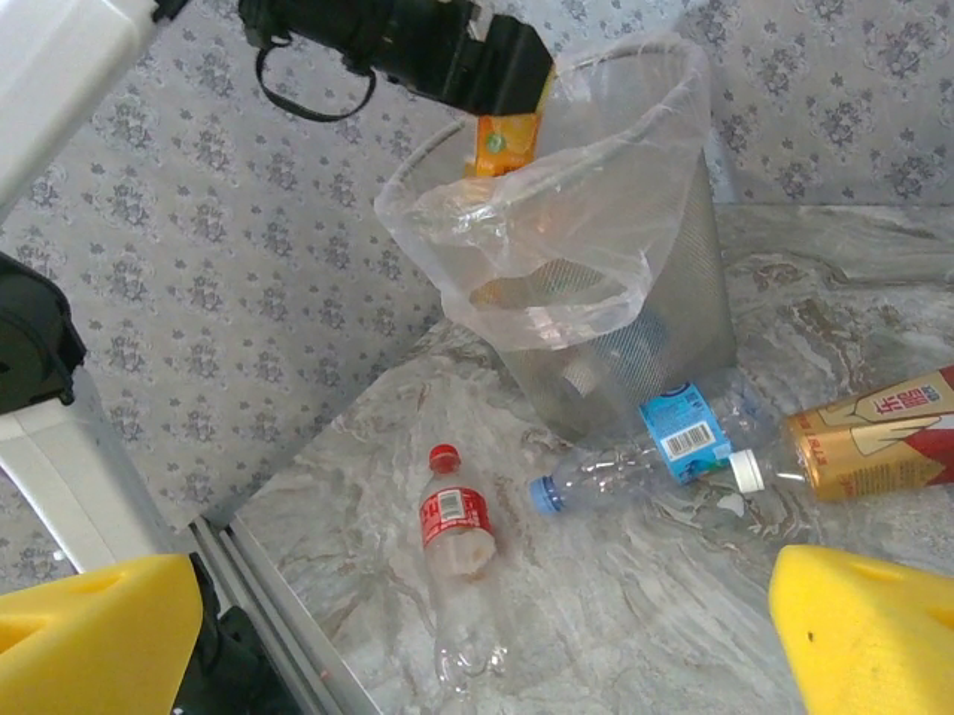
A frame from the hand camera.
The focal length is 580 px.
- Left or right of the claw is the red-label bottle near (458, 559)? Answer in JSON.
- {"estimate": "left"}
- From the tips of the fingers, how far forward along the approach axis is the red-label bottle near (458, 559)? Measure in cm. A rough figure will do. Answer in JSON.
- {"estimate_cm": 31}
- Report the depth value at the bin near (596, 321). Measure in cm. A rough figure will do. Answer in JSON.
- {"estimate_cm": 42}
